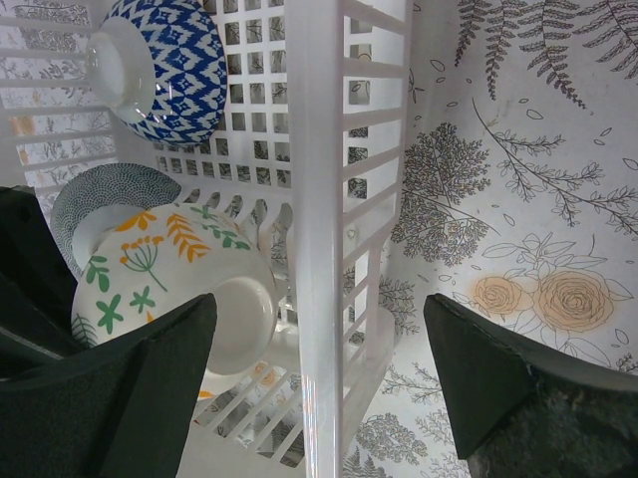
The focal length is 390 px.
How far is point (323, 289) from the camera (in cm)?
14.2
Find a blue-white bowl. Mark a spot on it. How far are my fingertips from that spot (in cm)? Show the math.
Where the fingertips would meet: pixel (320, 292), depth ≈ 14.9 cm
Blue-white bowl: pixel (156, 65), depth ≈ 26.1 cm
Forward = object depth − fingertip depth = 26.1 − 14.9 = 11.2 cm
Right of the fingertips ≈ -11.2 cm
Down from the fingertips ≈ -14.0 cm
Distance = √(forward² + right² + down²) = √(11.2² + (-11.2)² + (-14.0)²) = 21.1 cm
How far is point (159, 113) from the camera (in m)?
0.28
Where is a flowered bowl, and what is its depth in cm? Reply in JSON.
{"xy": [160, 249], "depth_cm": 19.5}
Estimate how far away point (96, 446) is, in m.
0.07
